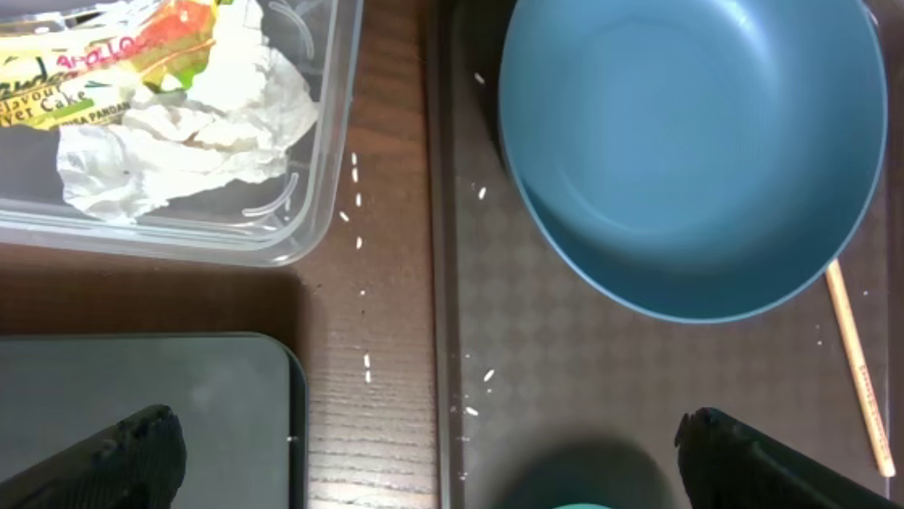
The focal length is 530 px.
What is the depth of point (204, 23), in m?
0.22
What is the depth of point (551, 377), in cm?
27.9
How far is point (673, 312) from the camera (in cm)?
24.2
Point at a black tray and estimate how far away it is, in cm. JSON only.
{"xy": [604, 370], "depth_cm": 28.5}
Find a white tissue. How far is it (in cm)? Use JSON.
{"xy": [205, 136], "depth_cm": 20.7}
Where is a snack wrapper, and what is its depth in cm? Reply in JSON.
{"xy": [44, 71], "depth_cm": 20.4}
